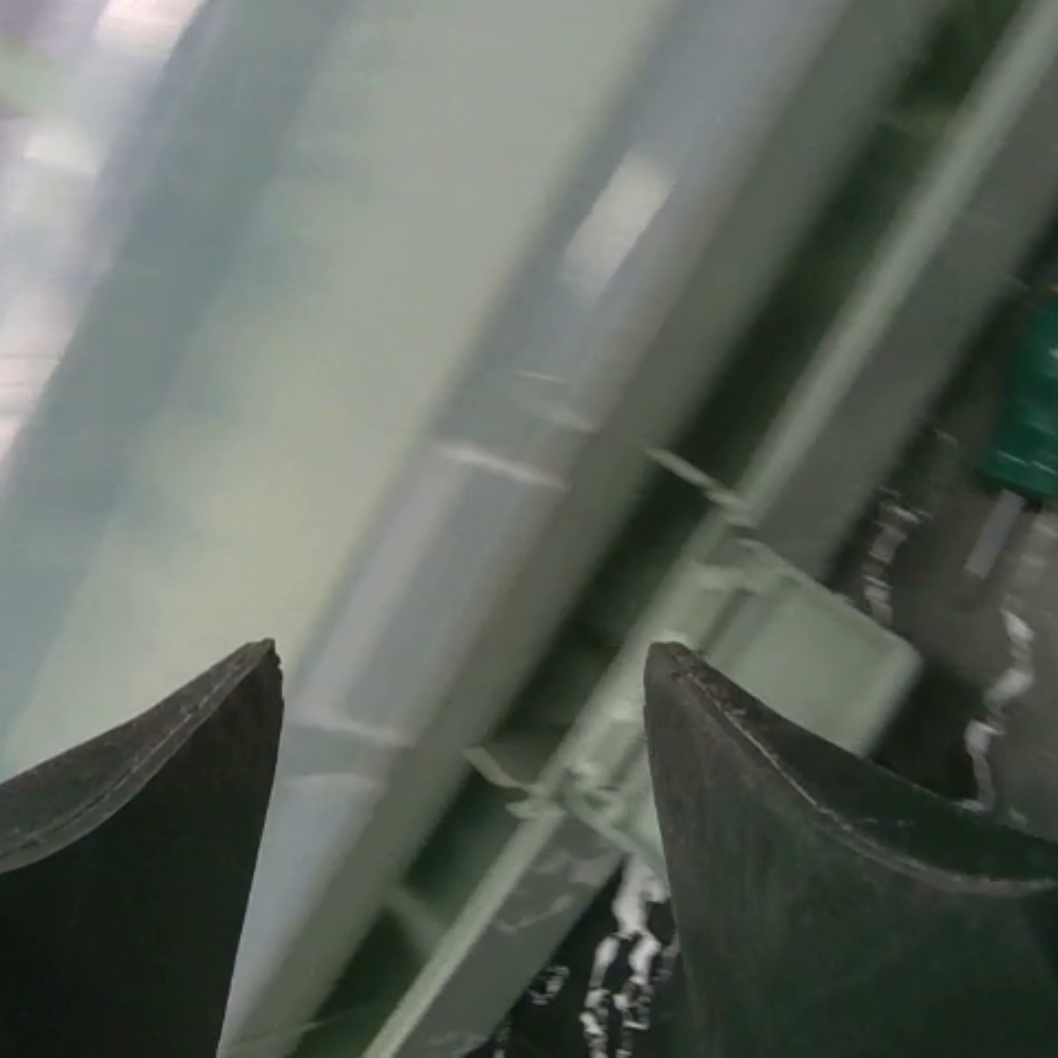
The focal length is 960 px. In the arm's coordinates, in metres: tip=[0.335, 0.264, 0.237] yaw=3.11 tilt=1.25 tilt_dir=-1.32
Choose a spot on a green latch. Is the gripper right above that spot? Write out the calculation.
Green latch: at (770, 640)
Where the gripper would land: (889, 730)
Error right in the image ~ 0.000 m
Error up in the image ~ 0.018 m
Image right, in the arm's axes = (cos(yaw), sin(yaw)) = (cos(3.11), sin(3.11)) = (-1.000, 0.032)
Image up, in the arm's axes = (-sin(yaw), cos(yaw)) = (-0.032, -1.000)
Move = error right * image right + error up * image up = 0.000 * (-1.000, 0.032) + 0.018 * (-0.032, -1.000) = (-0.001, -0.018) m
Target = tip + move = (0.335, 0.264) + (-0.001, -0.018) = (0.334, 0.246) m
Distance to move = sqrt((-0.001)**2 + (-0.018)**2) = 0.018 m
Lined up (within 0.02 m)? 0.018 < 0.02, so yes
